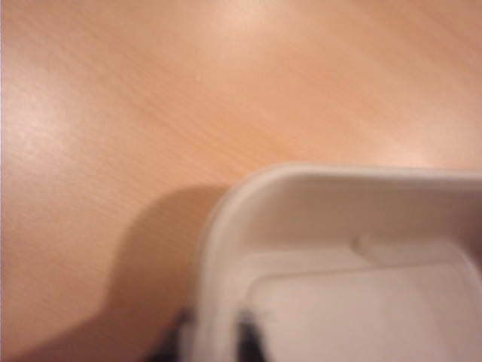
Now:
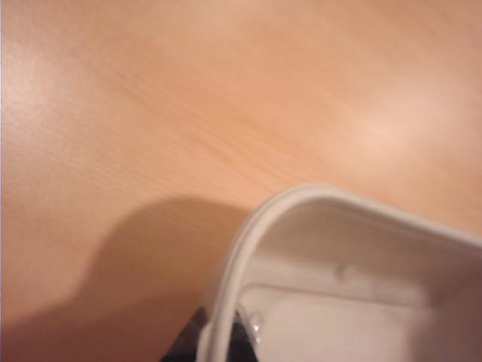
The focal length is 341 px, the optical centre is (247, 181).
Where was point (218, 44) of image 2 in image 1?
[250, 75]
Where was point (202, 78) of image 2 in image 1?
[233, 107]
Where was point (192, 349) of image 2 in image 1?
on the gripper
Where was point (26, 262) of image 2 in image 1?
[36, 305]
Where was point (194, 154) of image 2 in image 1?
[225, 187]
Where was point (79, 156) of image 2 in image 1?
[102, 187]
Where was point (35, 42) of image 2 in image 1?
[64, 68]
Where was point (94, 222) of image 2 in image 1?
[114, 261]
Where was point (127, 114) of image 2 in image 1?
[155, 143]
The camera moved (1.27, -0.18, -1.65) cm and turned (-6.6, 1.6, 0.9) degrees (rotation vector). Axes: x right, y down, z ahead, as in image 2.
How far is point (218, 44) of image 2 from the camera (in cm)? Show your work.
Match in image 1: (250, 75)
Lens distortion: small
Without the rotation = (250, 75) rotated by (6.6, -1.6, -0.9) degrees = (238, 30)
Disparity in x = 238 − 218 = 20 px
Pixels from centre = 238 − 247 = -9 px
Depth = (focal length × move right − pixels from centre × move ahead) / disparity = (341 × 1.27 − (-9) × (-1.65)) / 20 = (433.07 − 14.85) / 20 = 418.22 / 20 = 20.9 cm
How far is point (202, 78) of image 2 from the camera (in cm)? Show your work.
Match in image 1: (233, 107)
Lens distortion: small
Without the rotation = (233, 107) rotated by (6.6, -1.6, -0.9) degrees = (221, 65)
Disparity in x = 221 − 202 = 19 px
Pixels from centre = 221 − 247 = -26 px
Depth = (focal length × move right − pixels from centre × move ahead) / disparity = (341 × 1.27 − (-26) × (-1.65)) / 19 = (433.07 − 42.9) / 19 = 390.17 / 19 = 20.5 cm
